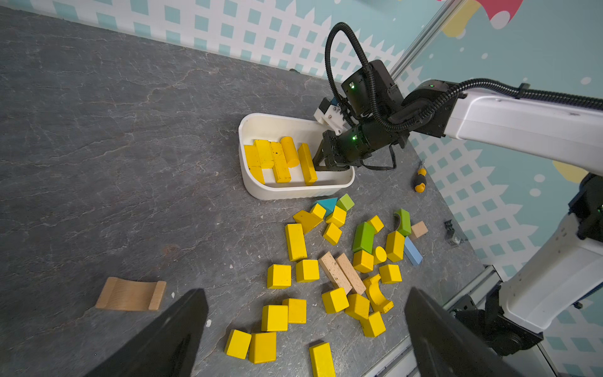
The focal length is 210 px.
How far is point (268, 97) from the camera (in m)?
0.55
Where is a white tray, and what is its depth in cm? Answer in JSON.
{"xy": [260, 126], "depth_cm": 42.4}
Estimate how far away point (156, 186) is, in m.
0.33
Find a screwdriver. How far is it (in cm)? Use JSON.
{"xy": [419, 182], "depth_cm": 65.7}
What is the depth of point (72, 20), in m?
0.42
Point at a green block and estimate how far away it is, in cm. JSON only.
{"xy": [365, 229], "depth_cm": 45.2}
